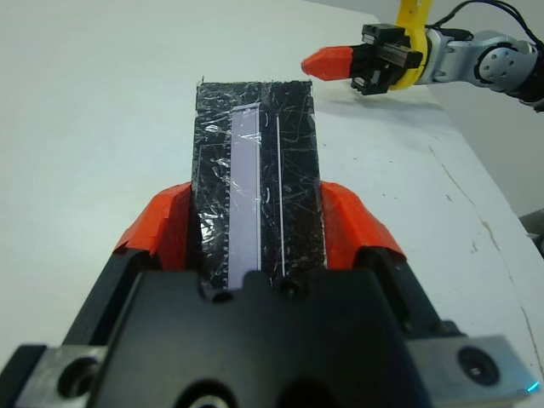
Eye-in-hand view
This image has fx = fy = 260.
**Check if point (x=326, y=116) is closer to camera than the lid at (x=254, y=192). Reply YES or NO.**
NO.

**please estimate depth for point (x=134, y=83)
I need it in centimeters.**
Roughly 27.6 cm.

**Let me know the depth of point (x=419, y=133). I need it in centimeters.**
Roughly 30.0 cm.

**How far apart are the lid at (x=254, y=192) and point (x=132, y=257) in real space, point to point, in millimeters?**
Roughly 58 mm.

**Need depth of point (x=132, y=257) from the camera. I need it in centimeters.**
Roughly 7.1 cm.

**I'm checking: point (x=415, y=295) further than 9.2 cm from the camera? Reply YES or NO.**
NO.

